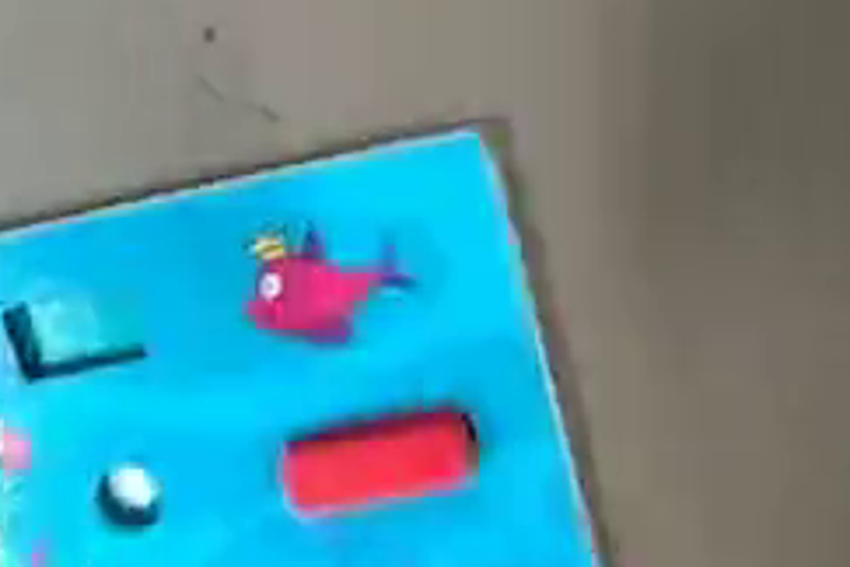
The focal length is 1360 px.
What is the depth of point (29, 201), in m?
0.246
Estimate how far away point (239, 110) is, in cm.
23.8
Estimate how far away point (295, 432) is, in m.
0.245
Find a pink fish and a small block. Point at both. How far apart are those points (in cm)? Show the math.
Pink fish: pixel (309, 299), depth ~ 23.9 cm
Small block: pixel (358, 467), depth ~ 24.1 cm
Difference in the image plane ~ 3.1 cm
Depth difference = 24.1 - 23.9 = 0.2 cm
Straight-line distance = sqrt(difference in the image plane**2 + depth difference**2) = sqrt(3.1**2 + 0.2**2) = 3.1 cm
